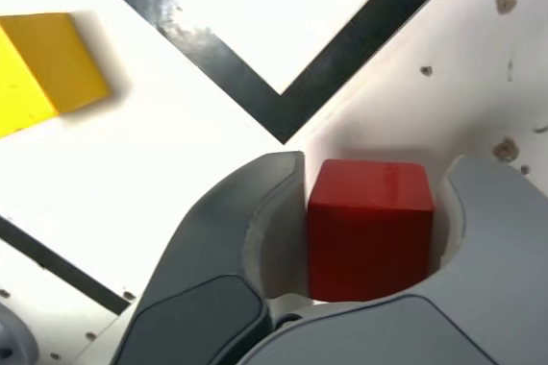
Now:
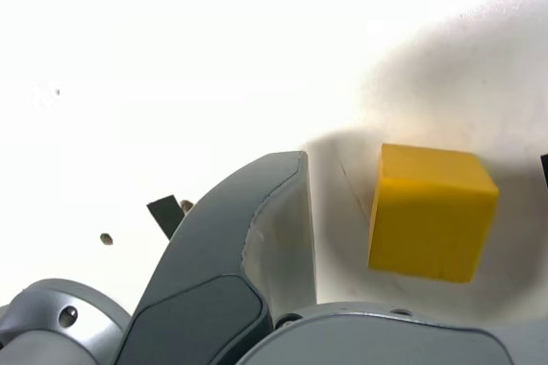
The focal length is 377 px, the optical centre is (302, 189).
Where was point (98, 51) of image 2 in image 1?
out of view
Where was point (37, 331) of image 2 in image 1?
out of view
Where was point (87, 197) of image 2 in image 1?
out of view
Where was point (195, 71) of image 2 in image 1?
out of view
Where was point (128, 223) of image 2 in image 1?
out of view
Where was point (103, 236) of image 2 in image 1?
out of view
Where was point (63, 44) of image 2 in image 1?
out of view
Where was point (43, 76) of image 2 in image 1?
out of view
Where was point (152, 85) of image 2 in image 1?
out of view
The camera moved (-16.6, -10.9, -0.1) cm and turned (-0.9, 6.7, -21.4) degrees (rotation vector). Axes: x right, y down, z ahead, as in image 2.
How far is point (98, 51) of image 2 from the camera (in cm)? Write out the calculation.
In image 1: out of view, so can't triangulate
Depth by eye ≈ 17.7 cm
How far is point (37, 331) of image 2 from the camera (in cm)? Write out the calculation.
In image 1: out of view, so can't triangulate
Depth by eye ≈ 23.7 cm
